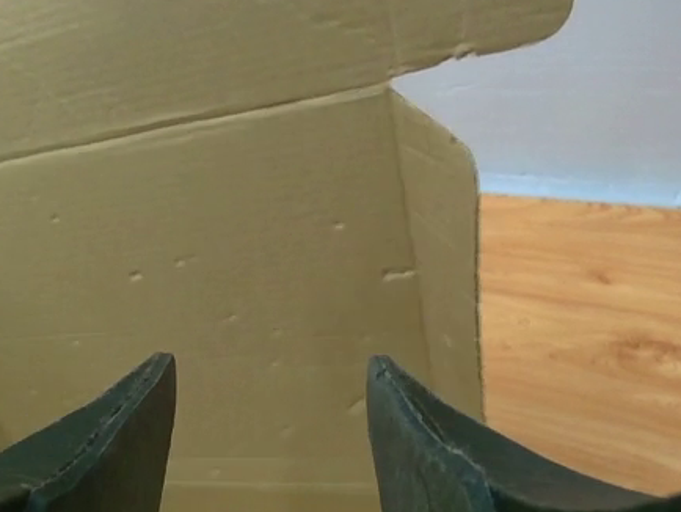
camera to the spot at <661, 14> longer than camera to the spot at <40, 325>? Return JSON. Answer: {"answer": true}
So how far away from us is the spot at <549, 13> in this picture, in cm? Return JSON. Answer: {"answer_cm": 17.8}
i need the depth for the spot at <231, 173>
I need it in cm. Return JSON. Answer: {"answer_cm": 22.1}
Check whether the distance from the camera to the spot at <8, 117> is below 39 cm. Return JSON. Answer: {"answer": true}
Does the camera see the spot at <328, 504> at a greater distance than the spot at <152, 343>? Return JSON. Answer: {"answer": true}
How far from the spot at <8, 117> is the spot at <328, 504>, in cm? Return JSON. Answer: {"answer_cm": 23.7}
